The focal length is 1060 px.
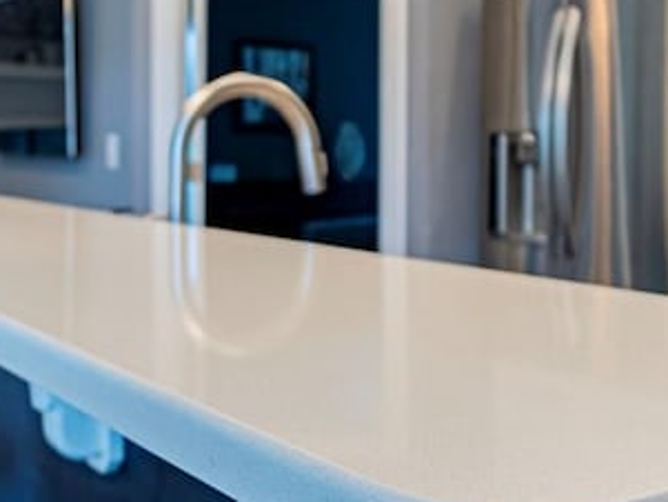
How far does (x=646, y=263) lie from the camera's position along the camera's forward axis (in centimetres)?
303

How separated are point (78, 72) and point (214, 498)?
3407mm

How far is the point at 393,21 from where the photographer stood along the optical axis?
11.8 ft

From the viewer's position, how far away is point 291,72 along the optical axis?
7.21 meters

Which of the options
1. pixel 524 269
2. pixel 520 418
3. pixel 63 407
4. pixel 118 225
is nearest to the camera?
pixel 520 418

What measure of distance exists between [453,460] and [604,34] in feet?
9.38

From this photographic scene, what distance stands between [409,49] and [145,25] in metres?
0.92

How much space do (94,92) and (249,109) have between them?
2.94 meters

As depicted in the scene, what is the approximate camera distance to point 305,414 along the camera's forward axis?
47 centimetres

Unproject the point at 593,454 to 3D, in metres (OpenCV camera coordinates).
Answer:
(0.10, 0.08, 0.40)

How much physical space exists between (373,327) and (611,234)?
8.33ft

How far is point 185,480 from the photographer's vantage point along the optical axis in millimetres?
1041

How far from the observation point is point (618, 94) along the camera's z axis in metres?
3.04

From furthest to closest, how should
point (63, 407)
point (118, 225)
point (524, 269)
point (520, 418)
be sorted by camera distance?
point (524, 269) > point (118, 225) > point (63, 407) > point (520, 418)

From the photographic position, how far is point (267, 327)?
69 cm

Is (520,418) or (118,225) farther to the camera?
(118,225)

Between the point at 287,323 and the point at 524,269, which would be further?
the point at 524,269

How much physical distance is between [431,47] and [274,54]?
144 inches

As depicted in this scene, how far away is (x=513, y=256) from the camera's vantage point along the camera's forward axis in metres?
3.43

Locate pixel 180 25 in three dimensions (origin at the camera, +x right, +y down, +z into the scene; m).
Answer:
(-0.52, -0.78, 3.68)

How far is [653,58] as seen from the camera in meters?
2.95

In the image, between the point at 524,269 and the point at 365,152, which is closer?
the point at 524,269

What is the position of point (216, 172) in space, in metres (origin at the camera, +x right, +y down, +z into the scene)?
(-0.75, -0.51, 6.88)
